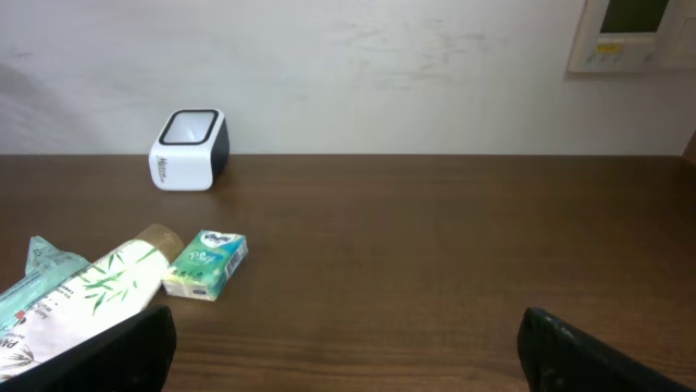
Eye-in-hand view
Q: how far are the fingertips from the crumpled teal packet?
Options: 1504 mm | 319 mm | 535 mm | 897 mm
319 mm
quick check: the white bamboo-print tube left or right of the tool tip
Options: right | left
left
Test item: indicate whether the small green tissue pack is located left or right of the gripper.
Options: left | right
left
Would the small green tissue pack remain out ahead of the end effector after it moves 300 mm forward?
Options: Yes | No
No
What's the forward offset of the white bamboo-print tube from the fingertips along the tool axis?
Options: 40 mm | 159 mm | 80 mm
159 mm
